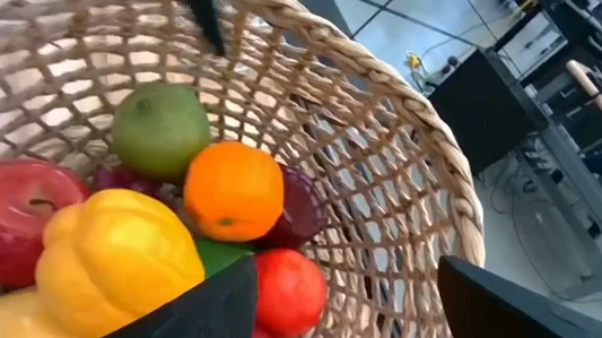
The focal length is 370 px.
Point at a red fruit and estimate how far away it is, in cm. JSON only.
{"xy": [17, 190], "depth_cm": 20.7}
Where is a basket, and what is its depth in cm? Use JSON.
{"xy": [59, 55], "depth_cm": 23.3}
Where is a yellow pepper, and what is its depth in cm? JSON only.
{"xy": [120, 263], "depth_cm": 18.2}
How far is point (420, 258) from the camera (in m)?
0.256
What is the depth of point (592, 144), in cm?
227.5
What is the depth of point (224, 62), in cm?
27.5
